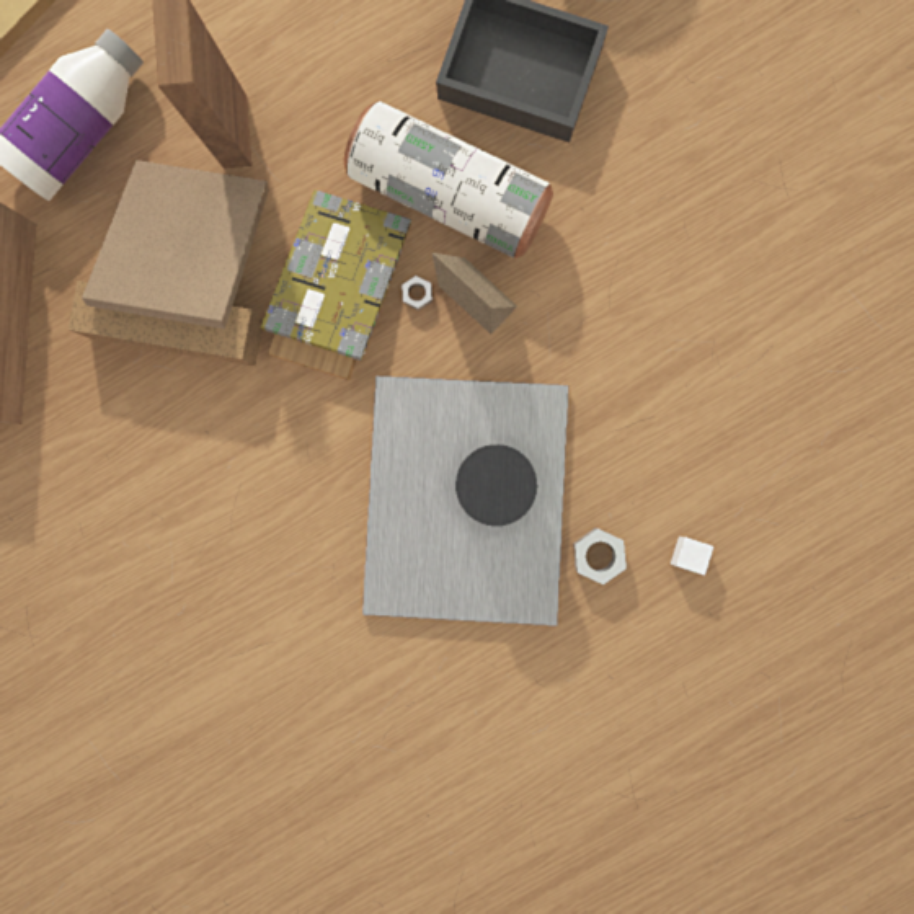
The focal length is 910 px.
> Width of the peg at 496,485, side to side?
5.1 centimetres
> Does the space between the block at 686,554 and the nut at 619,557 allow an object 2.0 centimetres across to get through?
yes
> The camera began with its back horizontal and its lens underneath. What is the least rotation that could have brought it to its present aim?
3 degrees
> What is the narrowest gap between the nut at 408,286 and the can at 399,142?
4.0 centimetres
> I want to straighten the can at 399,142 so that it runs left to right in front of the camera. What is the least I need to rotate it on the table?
27 degrees
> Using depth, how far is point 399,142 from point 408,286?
9.4 centimetres
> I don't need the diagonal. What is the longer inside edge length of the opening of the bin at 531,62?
8.7 centimetres
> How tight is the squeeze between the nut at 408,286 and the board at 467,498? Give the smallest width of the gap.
4.8 centimetres
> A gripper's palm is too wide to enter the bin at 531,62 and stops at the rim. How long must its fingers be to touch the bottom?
2.2 centimetres
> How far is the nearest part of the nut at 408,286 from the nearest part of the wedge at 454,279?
0.5 centimetres
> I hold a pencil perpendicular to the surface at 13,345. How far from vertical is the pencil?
90 degrees
